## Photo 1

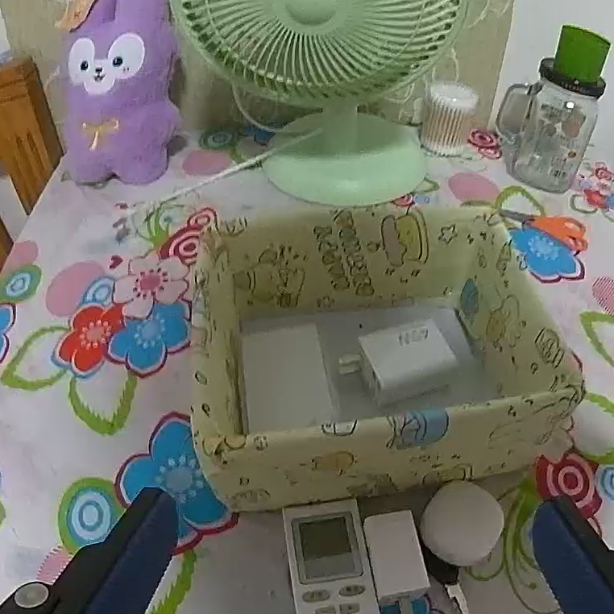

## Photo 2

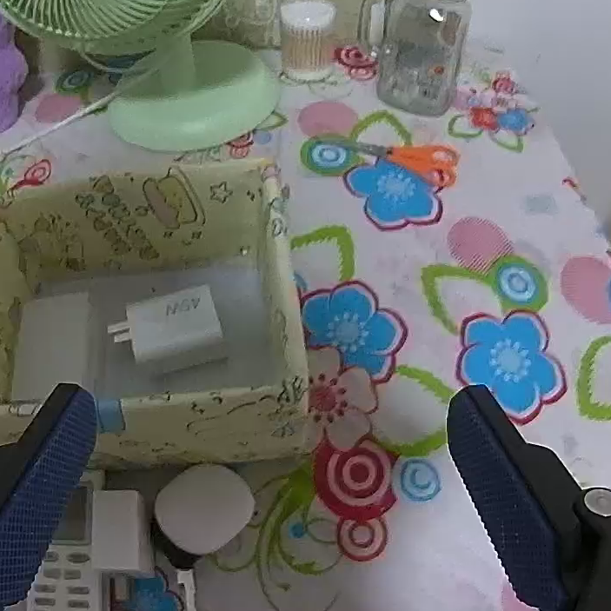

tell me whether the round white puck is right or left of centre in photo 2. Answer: left
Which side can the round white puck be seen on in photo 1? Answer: right
